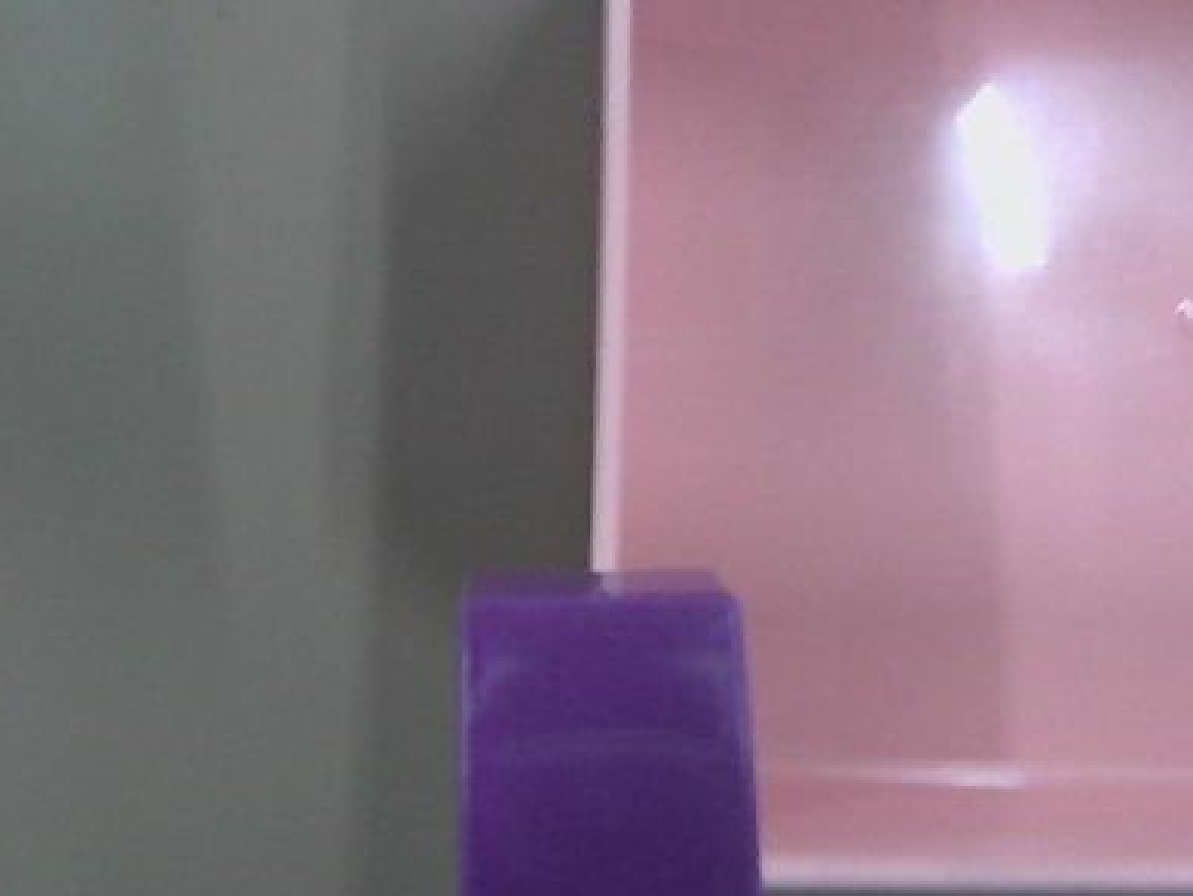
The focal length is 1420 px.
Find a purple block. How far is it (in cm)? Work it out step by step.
Location: (610, 775)
Endpoints: (463, 850), (754, 850)
Apparent size = 754 - 463 = 291 px
Actual size ≈ 2.6 cm
Depth = focal length × actual size / apparent size = 1420 × 2.6 / 291 = 12.7 cm
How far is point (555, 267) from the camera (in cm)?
35.6
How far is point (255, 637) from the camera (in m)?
0.34
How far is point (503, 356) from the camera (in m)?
0.35
